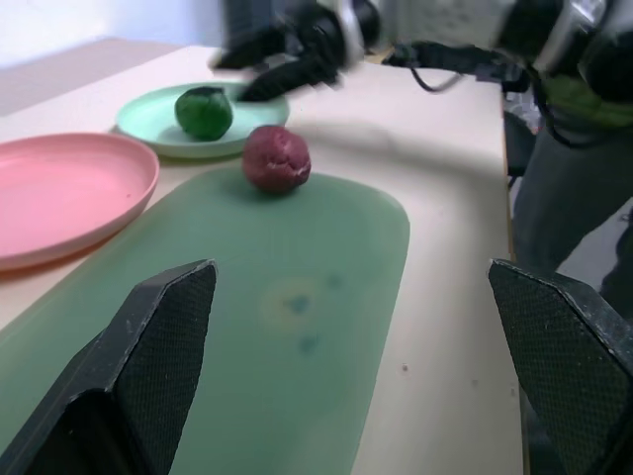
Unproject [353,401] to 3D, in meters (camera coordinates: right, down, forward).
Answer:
(0.019, 0.082, 0.199)

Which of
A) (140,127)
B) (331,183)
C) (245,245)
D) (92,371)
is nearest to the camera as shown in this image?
(92,371)

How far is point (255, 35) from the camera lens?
1.164 feet

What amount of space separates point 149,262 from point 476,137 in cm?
38.3

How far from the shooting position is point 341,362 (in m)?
0.216

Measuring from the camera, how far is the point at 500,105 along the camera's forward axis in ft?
1.790

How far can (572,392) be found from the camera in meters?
0.069

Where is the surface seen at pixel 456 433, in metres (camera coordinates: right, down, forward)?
(0.068, 0.094, 0.189)

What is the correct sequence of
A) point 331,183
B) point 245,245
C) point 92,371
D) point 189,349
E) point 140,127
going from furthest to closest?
point 140,127
point 331,183
point 245,245
point 189,349
point 92,371

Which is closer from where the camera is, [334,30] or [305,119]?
[334,30]

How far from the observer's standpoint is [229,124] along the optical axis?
1.401ft

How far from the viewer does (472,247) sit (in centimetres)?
30.2

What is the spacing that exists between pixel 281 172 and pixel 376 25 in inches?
5.98

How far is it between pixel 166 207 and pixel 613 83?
352mm

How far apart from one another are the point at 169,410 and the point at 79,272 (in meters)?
0.236

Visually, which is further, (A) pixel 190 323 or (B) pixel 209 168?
(B) pixel 209 168

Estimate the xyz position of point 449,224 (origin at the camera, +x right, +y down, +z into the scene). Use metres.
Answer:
(0.109, -0.012, 0.324)

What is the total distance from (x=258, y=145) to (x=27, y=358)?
0.206 m

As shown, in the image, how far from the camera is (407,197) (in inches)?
13.90

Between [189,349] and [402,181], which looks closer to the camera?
[189,349]

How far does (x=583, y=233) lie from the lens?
74.4cm

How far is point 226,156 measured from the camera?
401 mm

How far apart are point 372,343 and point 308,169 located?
166 mm
